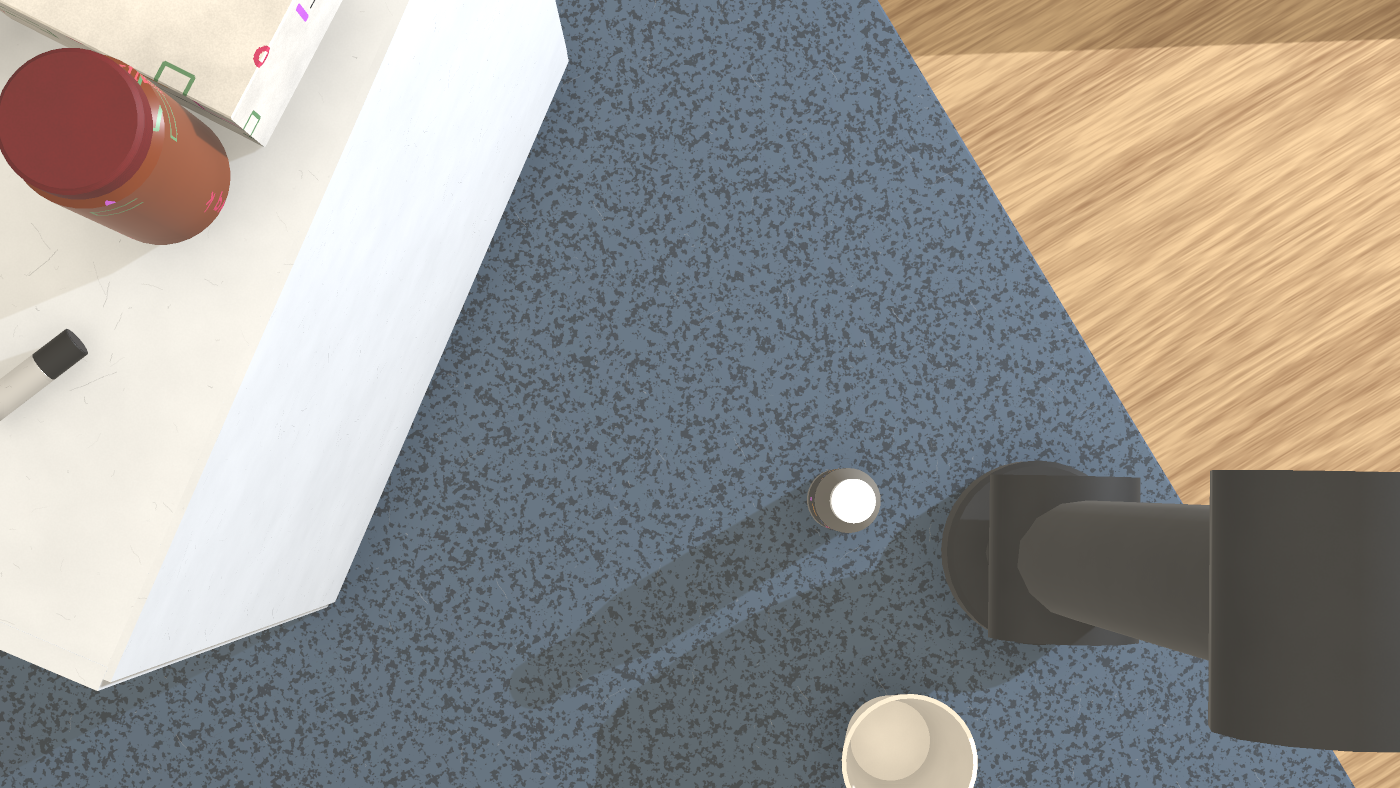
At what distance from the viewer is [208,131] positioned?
76.9 centimetres

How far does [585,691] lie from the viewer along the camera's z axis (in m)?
1.312

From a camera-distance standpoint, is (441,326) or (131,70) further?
(441,326)

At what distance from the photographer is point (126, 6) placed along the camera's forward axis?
734 mm

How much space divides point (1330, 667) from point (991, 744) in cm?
63.0

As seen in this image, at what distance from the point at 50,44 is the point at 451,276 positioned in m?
0.447

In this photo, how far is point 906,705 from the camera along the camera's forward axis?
1312 millimetres

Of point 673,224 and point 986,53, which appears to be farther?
point 986,53

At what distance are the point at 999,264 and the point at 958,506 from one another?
0.185 metres

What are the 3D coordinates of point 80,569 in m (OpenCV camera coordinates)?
(-0.271, 0.077, 0.784)

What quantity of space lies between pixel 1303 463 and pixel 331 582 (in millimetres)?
1182

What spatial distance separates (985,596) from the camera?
128.6 cm

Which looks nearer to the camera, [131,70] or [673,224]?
[131,70]

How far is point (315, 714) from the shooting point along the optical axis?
4.289ft

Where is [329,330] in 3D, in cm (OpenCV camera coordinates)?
(-19.0, -3.3, 91.8)

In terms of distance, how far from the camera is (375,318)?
3.355 ft

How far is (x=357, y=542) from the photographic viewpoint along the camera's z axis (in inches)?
51.16
